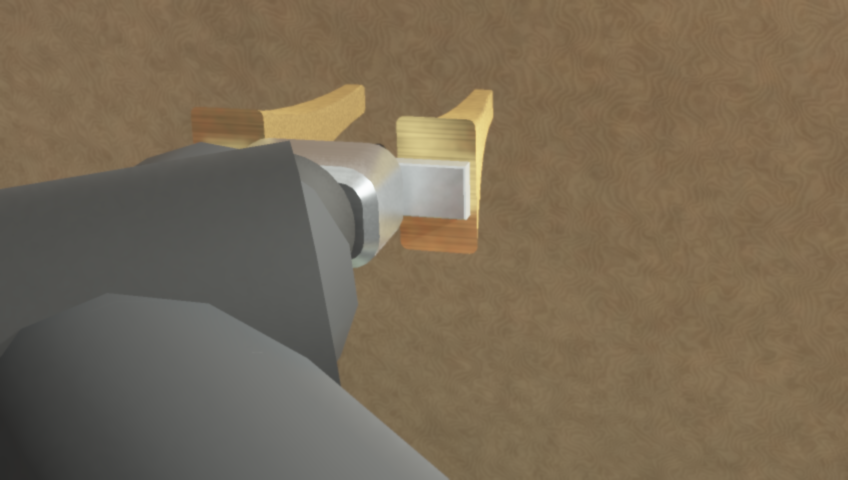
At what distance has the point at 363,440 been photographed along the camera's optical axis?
0.196 meters

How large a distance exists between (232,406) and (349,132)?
18.81 inches

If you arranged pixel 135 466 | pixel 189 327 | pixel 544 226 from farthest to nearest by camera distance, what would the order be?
1. pixel 544 226
2. pixel 189 327
3. pixel 135 466

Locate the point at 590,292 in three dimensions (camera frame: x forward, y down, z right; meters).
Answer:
(0.681, 0.026, 0.083)

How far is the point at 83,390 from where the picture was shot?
21.6cm

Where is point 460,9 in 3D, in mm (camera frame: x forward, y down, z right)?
(583, -99, 16)

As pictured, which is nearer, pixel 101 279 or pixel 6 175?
pixel 101 279

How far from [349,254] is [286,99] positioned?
0.354 metres

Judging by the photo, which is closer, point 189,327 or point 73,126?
point 189,327

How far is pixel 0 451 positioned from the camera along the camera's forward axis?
0.219 meters

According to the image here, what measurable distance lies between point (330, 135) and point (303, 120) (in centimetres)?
2.8

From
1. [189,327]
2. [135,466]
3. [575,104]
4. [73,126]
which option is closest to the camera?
[135,466]

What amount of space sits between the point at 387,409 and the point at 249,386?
643 mm

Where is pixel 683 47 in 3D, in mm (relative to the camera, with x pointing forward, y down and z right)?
(546, -77, 104)

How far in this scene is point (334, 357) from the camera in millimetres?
243

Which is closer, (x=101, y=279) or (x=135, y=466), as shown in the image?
(x=135, y=466)

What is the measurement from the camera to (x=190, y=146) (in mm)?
333

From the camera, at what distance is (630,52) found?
559 millimetres

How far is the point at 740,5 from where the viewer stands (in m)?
0.520

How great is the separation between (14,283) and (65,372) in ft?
0.101

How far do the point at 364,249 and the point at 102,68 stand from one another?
38.4cm

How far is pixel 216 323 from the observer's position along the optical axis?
23.5 cm

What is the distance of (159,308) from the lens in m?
0.239
